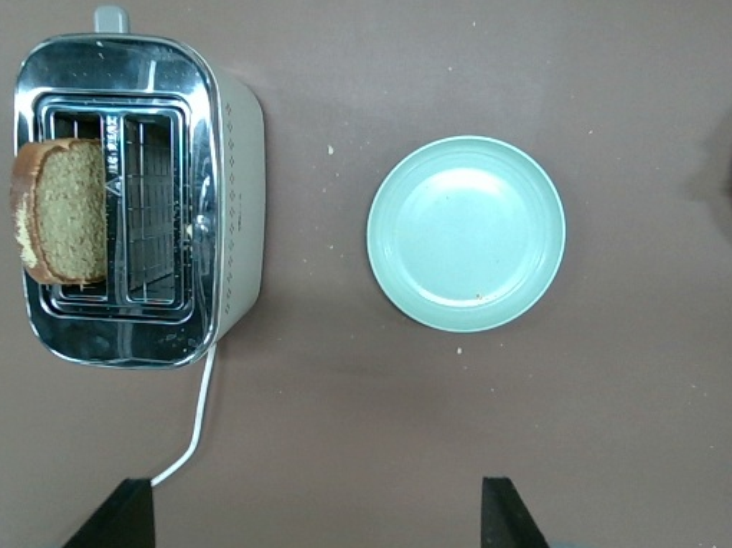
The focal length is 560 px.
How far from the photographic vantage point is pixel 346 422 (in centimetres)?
62.2

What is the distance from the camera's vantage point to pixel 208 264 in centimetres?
41.3

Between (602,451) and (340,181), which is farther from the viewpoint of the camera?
(602,451)

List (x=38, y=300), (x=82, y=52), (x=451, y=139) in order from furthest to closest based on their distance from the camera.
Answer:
(x=451, y=139), (x=38, y=300), (x=82, y=52)

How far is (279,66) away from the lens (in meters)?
0.559

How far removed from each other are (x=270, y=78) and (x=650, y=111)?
1.259ft

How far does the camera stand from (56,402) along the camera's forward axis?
0.624 meters

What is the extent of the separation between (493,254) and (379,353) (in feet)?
0.527

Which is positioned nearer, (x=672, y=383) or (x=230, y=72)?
(x=230, y=72)

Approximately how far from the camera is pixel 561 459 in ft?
2.051

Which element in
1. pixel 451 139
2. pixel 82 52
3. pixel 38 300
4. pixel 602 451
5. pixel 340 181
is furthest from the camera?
pixel 602 451

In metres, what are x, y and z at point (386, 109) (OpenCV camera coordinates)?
(0.021, -0.166, 0.565)

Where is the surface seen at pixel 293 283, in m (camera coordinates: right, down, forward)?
(-0.078, 0.010, 0.596)

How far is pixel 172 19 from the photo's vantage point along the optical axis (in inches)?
21.78

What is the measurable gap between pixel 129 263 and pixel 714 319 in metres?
0.580

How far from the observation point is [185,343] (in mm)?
423

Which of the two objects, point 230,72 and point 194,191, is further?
point 230,72

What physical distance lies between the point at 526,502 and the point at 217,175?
19.67 inches

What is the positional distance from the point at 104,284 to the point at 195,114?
150mm

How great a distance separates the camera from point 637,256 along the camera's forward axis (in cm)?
58.5

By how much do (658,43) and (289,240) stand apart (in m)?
0.417

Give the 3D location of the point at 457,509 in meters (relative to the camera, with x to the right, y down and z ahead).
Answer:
(0.105, 0.272, 0.638)

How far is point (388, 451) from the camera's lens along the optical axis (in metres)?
0.627
